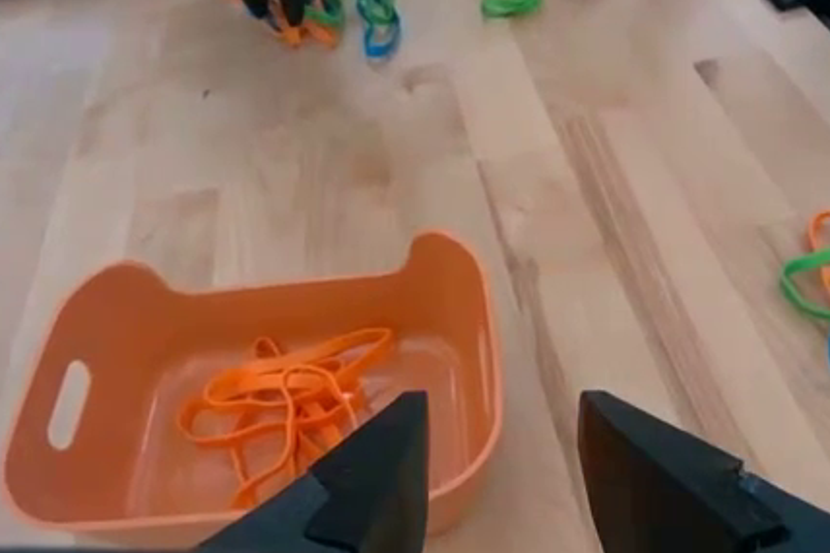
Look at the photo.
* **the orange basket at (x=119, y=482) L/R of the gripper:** Left.
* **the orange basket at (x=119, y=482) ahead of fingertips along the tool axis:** 10.0 centimeters.
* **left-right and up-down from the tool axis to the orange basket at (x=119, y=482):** 13.3 centimeters to the left; 8.0 centimeters down.
